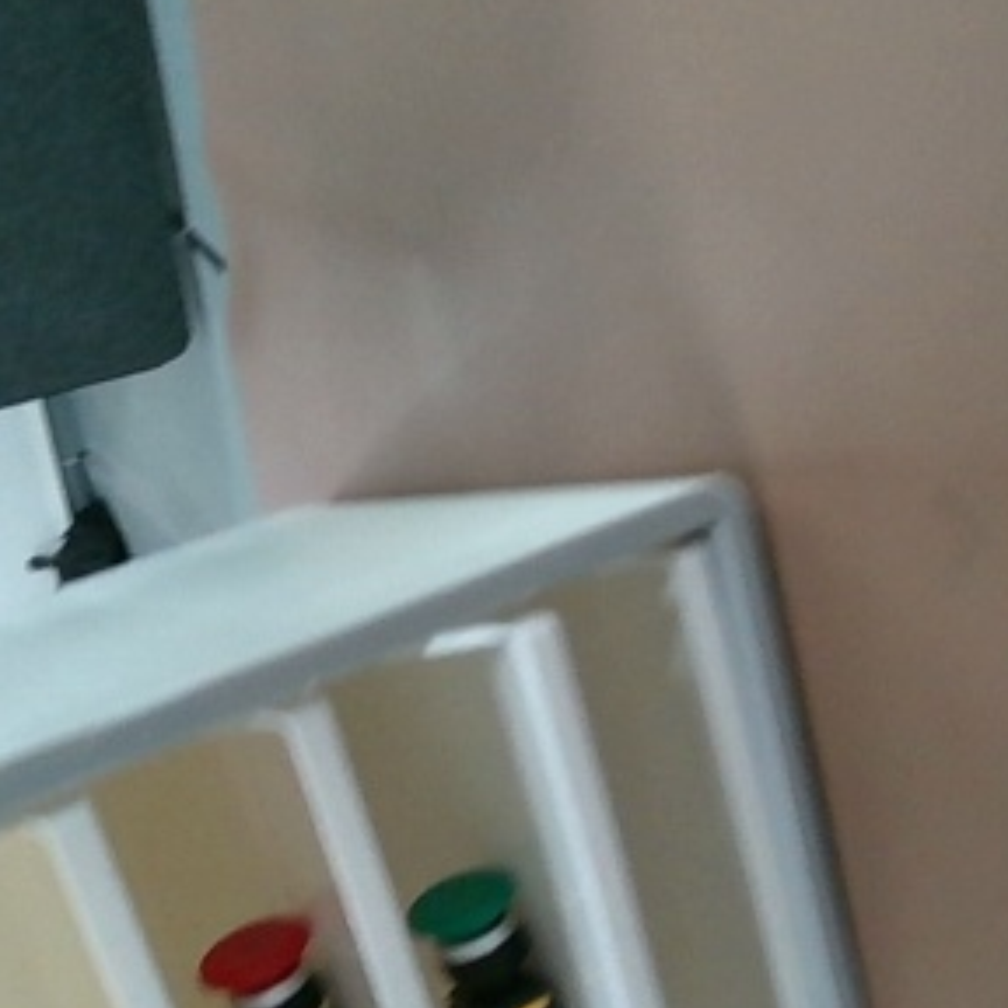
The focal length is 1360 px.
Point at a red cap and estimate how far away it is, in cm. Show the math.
Location: (253, 957)
Edges: (199, 977), (309, 940)
Span in the image = sqrt((309 - 199)^2 + (977 - 940)^2) = 116 px
Physical span: about 3.7 cm
Depth = focal length * physical span / span in the image = 1360 * 3.7 / 116 = 43.4 cm
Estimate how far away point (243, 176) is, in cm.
67.7
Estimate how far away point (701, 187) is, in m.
0.40
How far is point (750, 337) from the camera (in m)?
0.40
